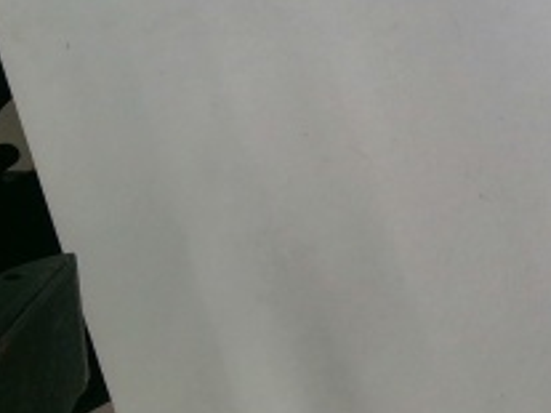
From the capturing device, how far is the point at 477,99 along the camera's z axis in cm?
19.8

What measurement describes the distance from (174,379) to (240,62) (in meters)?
0.113

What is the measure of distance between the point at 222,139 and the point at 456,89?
3.23 inches

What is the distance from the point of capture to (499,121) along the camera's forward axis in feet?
0.642

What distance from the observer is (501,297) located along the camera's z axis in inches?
7.33

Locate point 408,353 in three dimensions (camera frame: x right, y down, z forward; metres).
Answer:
(0.044, 0.048, 0.187)

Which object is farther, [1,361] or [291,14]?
[291,14]

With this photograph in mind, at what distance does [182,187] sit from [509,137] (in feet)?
0.369

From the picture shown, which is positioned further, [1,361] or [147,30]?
[147,30]

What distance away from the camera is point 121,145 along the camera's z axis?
0.210m

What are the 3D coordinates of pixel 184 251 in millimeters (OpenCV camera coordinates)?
(-31, 16, 201)

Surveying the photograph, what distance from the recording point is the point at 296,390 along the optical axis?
189mm

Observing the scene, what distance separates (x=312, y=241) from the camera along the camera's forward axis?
7.73 inches

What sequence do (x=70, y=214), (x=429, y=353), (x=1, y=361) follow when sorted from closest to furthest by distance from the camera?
(x=1, y=361) < (x=429, y=353) < (x=70, y=214)

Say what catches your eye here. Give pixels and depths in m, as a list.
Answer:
- white counter (405, 195): 0.195 m

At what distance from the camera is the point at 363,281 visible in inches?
7.57

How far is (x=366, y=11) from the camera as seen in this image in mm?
207

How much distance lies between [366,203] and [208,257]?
5.7cm
